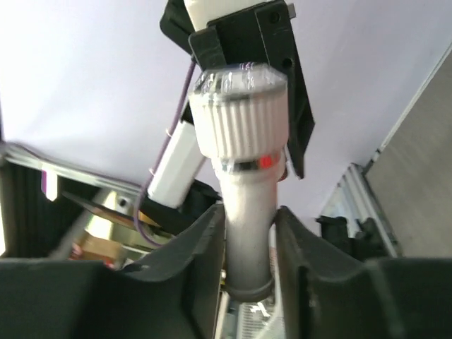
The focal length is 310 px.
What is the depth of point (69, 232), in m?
3.969
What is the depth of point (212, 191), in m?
0.572
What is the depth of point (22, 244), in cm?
329.9
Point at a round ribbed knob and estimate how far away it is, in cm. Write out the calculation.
Position in the image: (239, 97)
Opposite edges: (234, 67), (247, 159)
Span in pixels = sqrt((247 - 234)**2 + (159 - 67)**2) = 93 px
Physical span ~ 3.3 cm
Depth = focal length * physical span / span in pixels = 310 * 3.3 / 93 = 11.0 cm
